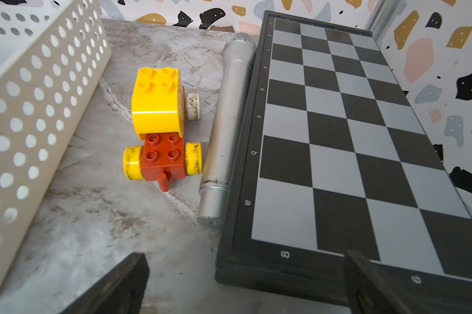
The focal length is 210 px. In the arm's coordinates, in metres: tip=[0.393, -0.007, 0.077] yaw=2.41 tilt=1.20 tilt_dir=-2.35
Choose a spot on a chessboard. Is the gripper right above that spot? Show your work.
Chessboard: at (245, 260)
Spot straight below the gripper: (241, 274)
Error right in the picture: about 0.002 m
Error up in the picture: about 0.006 m
Picture right, in the arm's axes = (cos(yaw), sin(yaw)) = (cos(2.41), sin(2.41)) = (-0.744, 0.668)
Picture up, in the arm's axes = (-sin(yaw), cos(yaw)) = (-0.668, -0.744)
Move = error right * picture right + error up * picture up = 0.002 * (-0.744, 0.668) + 0.006 * (-0.668, -0.744) = (-0.005, -0.003) m
Goal = tip + move = (0.393, -0.007) + (-0.005, -0.003) = (0.388, -0.010) m
Length of the move = sqrt((-0.005)^2 + (-0.003)^2) = 0.006 m
Lined up (within 0.02 m)? 0.006 < 0.02, so yes
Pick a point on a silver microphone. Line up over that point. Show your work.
Silver microphone: at (226, 127)
Spot straight below the gripper: (241, 274)
Error right in the picture: about -0.016 m
Error up in the picture: about 0.111 m
Picture right, in the arm's axes = (cos(yaw), sin(yaw)) = (cos(2.41), sin(2.41)) = (-0.744, 0.668)
Picture up, in the arm's axes = (-sin(yaw), cos(yaw)) = (-0.668, -0.744)
Move = error right * picture right + error up * picture up = -0.016 * (-0.744, 0.668) + 0.111 * (-0.668, -0.744) = (-0.062, -0.093) m
Goal = tip + move = (0.393, -0.007) + (-0.062, -0.093) = (0.331, -0.100) m
Length of the move = sqrt((-0.062)^2 + (-0.093)^2) = 0.112 m
Already lined up (within 0.02 m)? 0.112 >= 0.02, so no
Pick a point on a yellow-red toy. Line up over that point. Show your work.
Yellow-red toy: at (159, 127)
Spot straight below the gripper: (241, 274)
Error right in the picture: about -0.065 m
Error up in the picture: about 0.086 m
Picture right, in the arm's axes = (cos(yaw), sin(yaw)) = (cos(2.41), sin(2.41)) = (-0.744, 0.668)
Picture up, in the arm's axes = (-sin(yaw), cos(yaw)) = (-0.668, -0.744)
Move = error right * picture right + error up * picture up = -0.065 * (-0.744, 0.668) + 0.086 * (-0.668, -0.744) = (-0.009, -0.107) m
Goal = tip + move = (0.393, -0.007) + (-0.009, -0.107) = (0.384, -0.114) m
Length of the move = sqrt((-0.009)^2 + (-0.107)^2) = 0.107 m
Already lined up (within 0.02 m)? 0.107 >= 0.02, so no
